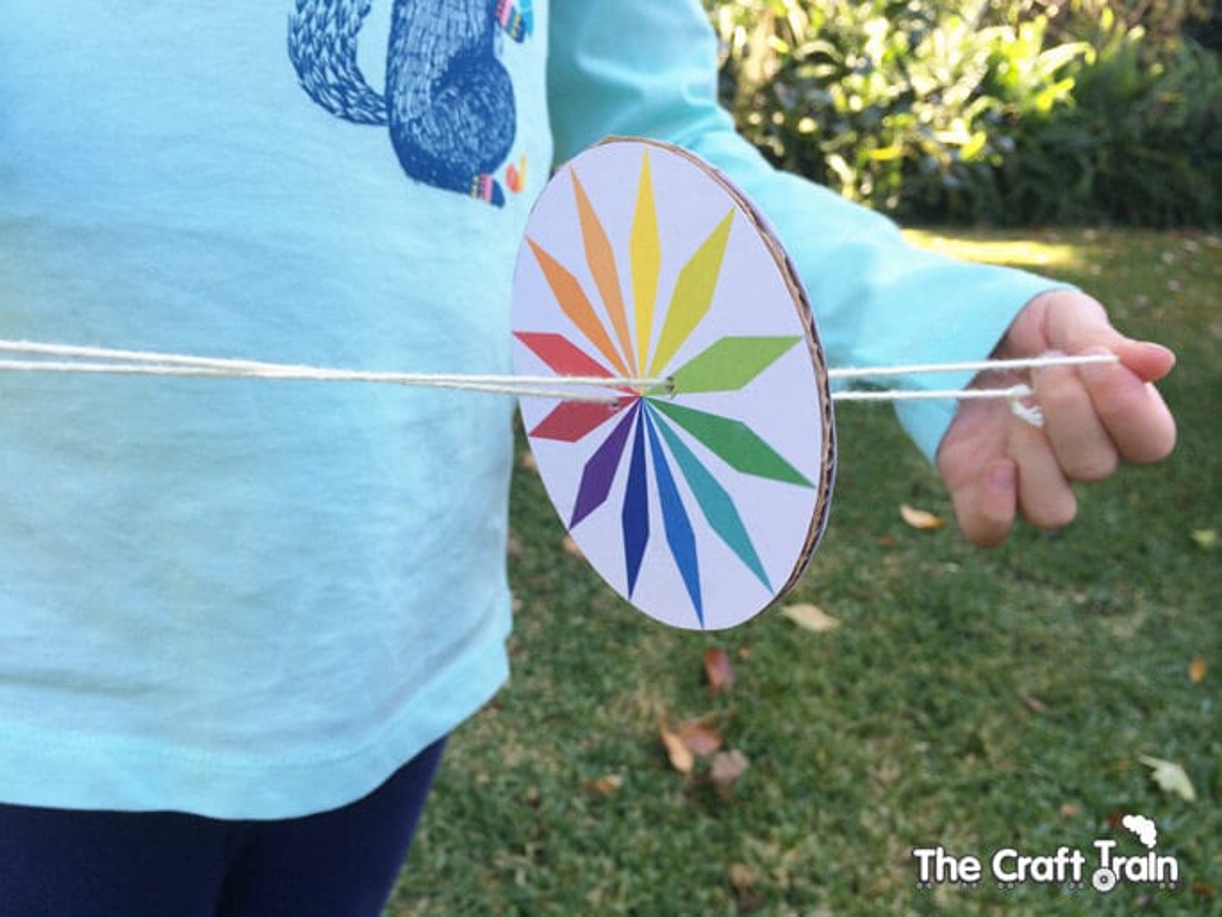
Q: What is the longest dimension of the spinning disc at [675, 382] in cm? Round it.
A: ~11 cm.
